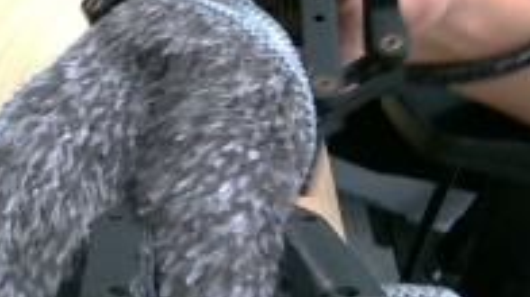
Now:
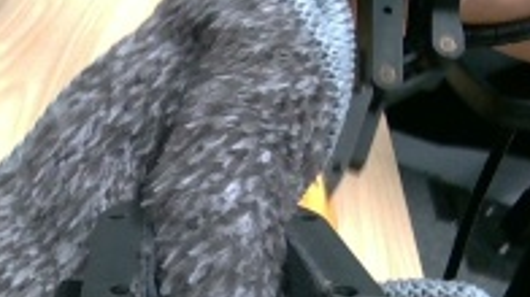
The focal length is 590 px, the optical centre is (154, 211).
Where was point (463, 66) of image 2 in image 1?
[402, 101]
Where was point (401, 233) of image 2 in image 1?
hidden
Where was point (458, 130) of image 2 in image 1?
[396, 159]
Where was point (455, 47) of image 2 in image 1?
moved
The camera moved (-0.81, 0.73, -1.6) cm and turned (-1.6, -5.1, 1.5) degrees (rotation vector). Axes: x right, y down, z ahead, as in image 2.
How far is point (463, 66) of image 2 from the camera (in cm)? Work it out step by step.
In image 1: (402, 101)
Lens distortion: small
Without the rotation = (402, 101) rotated by (1.6, 5.1, -1.5) degrees = (465, 71)
Disparity in y = 71 - 66 = 5 px, too small to triangulate
Depth by eye ≈ 37.5 cm
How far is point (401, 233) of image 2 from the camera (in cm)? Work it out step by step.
In image 1: hidden, so can't triangulate
Depth by eye ≈ 31.5 cm
